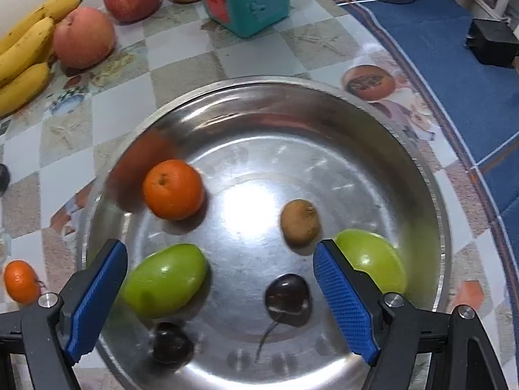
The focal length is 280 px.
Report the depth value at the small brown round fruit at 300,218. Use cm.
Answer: Maybe 15.7 centimetres.
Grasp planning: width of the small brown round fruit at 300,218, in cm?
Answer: 2.3 centimetres or so.
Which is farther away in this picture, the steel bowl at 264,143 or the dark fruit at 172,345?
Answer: Farther: the steel bowl
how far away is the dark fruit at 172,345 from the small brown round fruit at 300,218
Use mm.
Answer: ~109 millimetres
